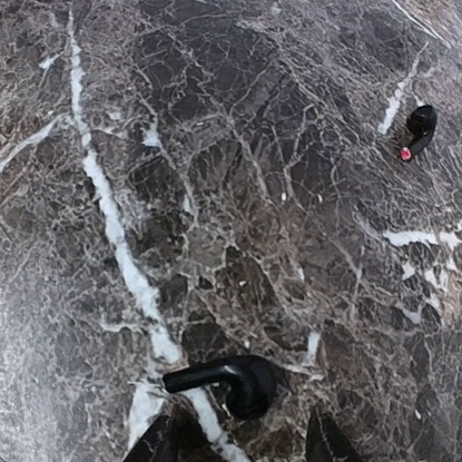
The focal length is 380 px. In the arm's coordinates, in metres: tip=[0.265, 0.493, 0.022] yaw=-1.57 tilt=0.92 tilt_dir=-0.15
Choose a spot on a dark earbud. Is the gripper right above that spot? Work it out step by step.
Dark earbud: at (249, 377)
Spot straight below the gripper: (236, 431)
Error right in the image ≈ 0.001 m
Error up in the image ≈ 0.015 m
Image right, in the arm's axes = (cos(yaw), sin(yaw)) = (cos(-1.57), sin(-1.57)) = (0.001, -1.000)
Image up, in the arm's axes = (-sin(yaw), cos(yaw)) = (1.000, 0.001)
Move = error right × image right + error up × image up = 0.001 × (0.001, -1.000) + 0.015 × (1.000, 0.001) = (0.015, -0.001) m
New position = tip + move = (0.265, 0.493) + (0.015, -0.001) = (0.280, 0.492) m
Distance to move = √(0.015² + (-0.001)²) = 0.015 m
Lined up (within 0.02 m)? 0.015 < 0.02, so yes
